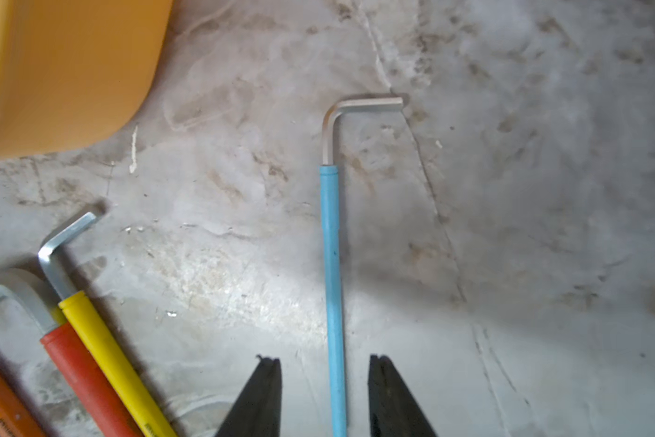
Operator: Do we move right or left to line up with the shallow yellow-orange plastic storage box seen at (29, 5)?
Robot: left
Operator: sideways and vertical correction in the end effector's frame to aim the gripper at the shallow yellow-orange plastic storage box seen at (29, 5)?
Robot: 5.7 centimetres left, 9.1 centimetres up
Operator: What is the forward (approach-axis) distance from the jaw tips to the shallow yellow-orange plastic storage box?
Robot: ~0.5 centimetres
